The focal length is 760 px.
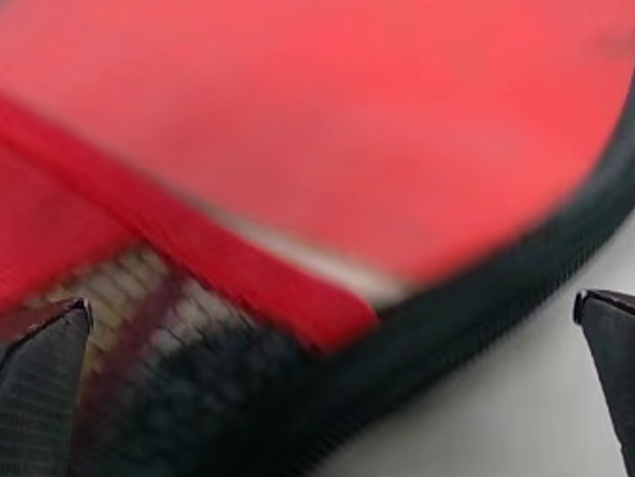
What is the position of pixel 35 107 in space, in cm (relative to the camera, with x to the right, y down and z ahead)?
(-6.8, -3.2, 17.7)

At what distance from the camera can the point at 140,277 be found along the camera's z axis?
14.3cm

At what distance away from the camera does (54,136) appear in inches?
6.33

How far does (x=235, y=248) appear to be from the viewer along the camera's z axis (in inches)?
5.66

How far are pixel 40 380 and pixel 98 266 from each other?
0.067 metres

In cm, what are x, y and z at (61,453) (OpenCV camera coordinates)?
(-3.1, 2.6, 8.7)

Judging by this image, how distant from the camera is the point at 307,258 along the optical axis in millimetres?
149

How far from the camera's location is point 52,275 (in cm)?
14.5

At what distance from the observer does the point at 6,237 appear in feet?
0.490

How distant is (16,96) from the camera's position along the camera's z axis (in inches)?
7.07

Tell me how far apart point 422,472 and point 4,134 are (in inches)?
4.41

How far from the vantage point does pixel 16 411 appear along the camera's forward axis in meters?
0.072

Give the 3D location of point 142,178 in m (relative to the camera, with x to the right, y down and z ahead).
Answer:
(-0.037, -0.013, 0.155)

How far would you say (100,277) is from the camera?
14.4 cm
